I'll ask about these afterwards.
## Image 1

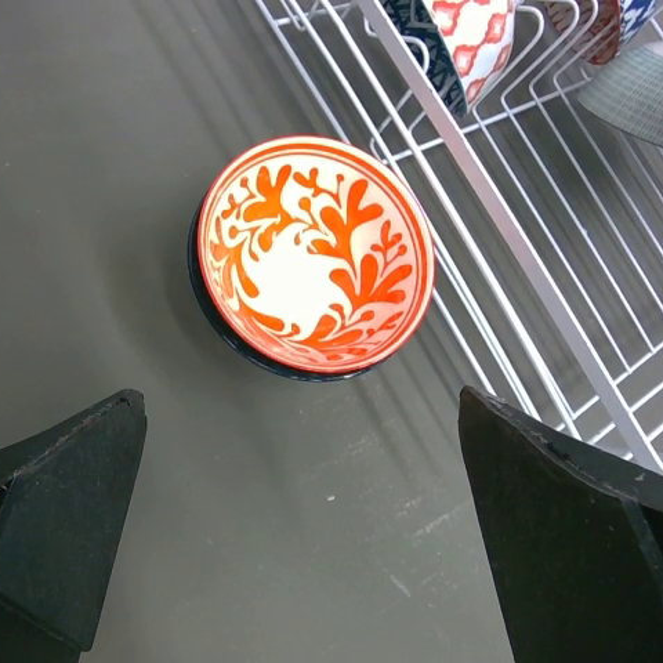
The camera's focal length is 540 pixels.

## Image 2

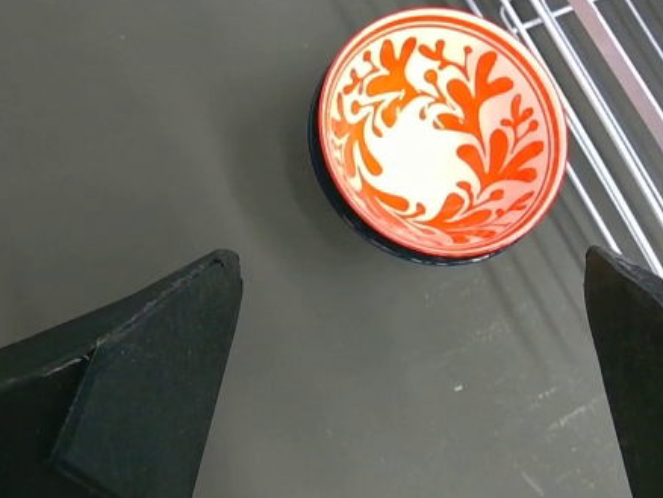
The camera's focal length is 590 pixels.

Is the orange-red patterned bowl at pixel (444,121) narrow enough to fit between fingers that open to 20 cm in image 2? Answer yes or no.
yes
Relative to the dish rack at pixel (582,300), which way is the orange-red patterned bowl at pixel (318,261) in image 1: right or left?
left
